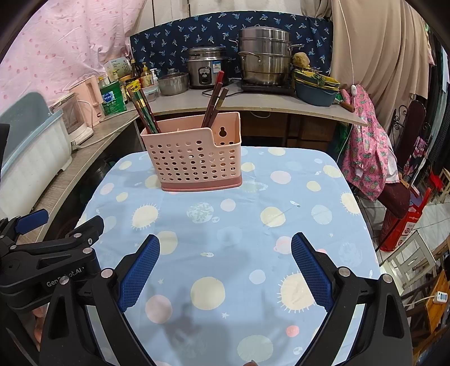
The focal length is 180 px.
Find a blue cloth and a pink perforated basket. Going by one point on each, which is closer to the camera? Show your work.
Blue cloth: pixel (225, 260), depth ≈ 26.3 cm
Pink perforated basket: pixel (191, 158), depth ≈ 31.8 cm
Comparison: 26.3 < 31.8
Answer: blue cloth
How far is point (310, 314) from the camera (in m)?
0.185
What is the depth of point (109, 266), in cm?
25.2
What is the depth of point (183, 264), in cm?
26.0
